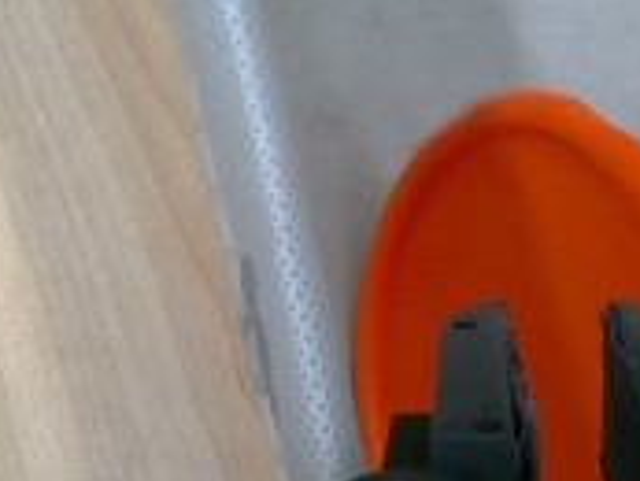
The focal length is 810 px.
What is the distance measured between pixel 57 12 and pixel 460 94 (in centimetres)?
13.2

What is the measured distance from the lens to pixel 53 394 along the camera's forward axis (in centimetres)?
27.0

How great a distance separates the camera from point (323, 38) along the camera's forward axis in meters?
0.282

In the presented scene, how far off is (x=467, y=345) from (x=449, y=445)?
2.4 cm

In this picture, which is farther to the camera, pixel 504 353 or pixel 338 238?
pixel 338 238

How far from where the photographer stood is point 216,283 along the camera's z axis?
27.2 centimetres

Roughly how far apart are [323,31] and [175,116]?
56mm

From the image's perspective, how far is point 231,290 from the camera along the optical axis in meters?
0.272

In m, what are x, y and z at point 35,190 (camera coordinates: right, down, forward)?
(-0.087, -0.015, 0.279)

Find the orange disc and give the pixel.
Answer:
(541, 216)

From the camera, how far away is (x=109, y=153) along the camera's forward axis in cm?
28.0

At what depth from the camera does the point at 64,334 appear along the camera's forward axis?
0.272 m

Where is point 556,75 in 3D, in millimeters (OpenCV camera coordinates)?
(83, -58, 276)

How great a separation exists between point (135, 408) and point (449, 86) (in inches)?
5.81

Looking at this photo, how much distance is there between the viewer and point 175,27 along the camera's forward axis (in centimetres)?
28.4

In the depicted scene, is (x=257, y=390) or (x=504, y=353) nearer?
(x=504, y=353)

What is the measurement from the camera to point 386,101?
27.8 cm
